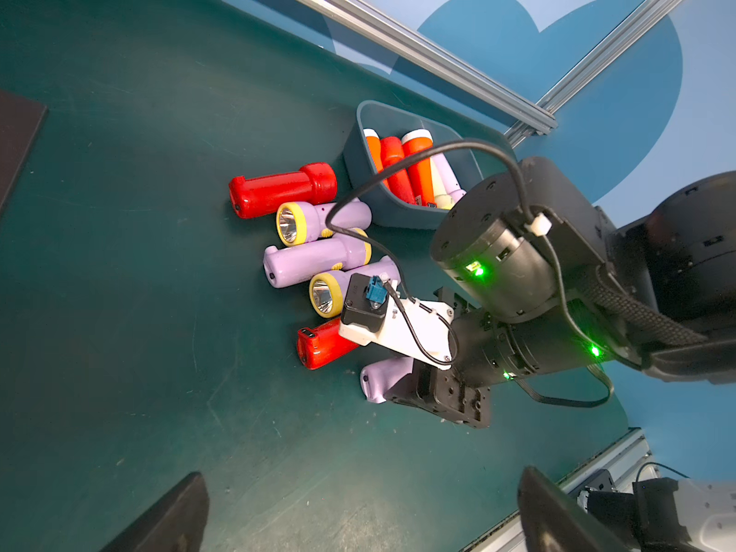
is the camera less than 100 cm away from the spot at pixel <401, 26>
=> Yes.
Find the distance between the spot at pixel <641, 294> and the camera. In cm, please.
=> ~14.6 cm.
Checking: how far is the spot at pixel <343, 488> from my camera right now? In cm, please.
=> ~28.5 cm.
